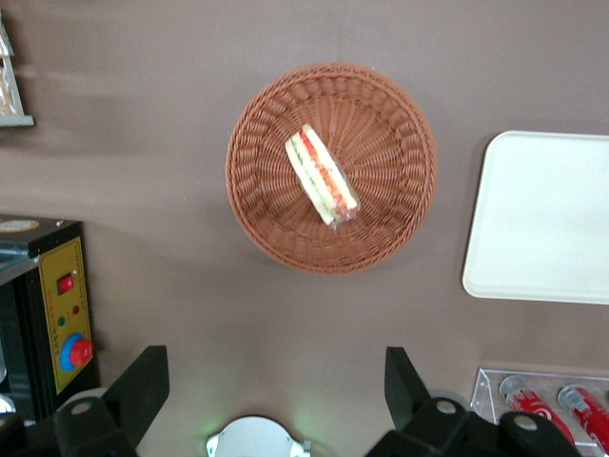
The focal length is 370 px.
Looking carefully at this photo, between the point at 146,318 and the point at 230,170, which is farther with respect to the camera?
the point at 146,318

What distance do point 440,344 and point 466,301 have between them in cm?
9.1

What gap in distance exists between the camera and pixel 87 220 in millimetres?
602

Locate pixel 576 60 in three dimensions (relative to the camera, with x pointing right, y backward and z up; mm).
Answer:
(375, -512, 241)

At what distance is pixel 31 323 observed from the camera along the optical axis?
0.506 m

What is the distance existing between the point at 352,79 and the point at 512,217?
13.02 inches

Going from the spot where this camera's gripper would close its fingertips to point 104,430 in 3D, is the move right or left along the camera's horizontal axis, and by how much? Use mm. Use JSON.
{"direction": "left", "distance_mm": 39}

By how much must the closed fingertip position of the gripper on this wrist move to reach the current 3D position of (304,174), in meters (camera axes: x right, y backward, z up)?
(0.009, -0.325, 0.130)

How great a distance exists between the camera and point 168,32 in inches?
20.41

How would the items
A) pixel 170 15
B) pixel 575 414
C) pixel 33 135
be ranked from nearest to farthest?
pixel 170 15
pixel 33 135
pixel 575 414

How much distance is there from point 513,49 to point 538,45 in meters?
0.033

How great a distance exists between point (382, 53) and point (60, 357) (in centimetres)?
65.7

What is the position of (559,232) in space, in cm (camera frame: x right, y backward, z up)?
(40.0, -58.0, 0.1)

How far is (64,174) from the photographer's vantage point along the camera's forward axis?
58.2 centimetres

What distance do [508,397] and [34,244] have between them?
77.4 cm

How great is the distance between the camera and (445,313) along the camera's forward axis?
630 mm

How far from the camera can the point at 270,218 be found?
0.575 metres

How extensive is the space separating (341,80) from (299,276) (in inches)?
12.22

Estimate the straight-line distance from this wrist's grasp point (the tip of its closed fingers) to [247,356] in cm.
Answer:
54.0

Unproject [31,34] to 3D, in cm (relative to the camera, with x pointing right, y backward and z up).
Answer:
(-39.3, -52.6, 28.3)

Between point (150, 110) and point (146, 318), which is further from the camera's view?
point (146, 318)

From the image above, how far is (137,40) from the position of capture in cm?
52.3

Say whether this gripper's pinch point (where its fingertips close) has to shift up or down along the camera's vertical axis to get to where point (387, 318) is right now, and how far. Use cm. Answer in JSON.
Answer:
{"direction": "down", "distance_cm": 9.4}

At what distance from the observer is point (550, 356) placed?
25.46 inches

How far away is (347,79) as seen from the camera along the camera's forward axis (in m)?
0.479

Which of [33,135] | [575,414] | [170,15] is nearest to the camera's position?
[170,15]
